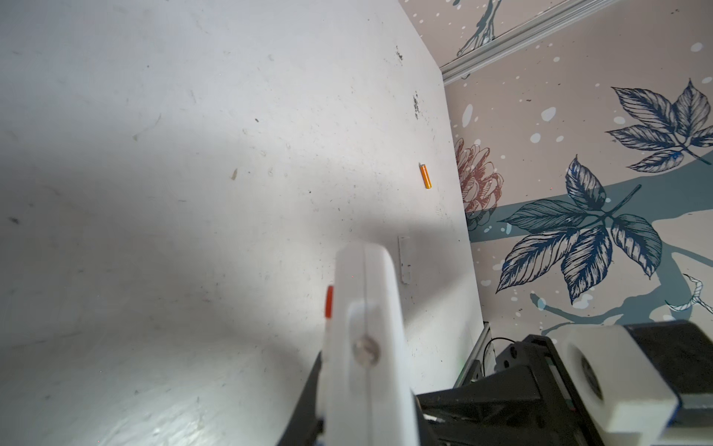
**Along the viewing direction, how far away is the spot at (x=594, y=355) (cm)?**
roughly 11.7 centimetres

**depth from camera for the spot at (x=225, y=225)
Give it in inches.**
roughly 6.1 inches

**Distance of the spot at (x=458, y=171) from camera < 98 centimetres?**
yes

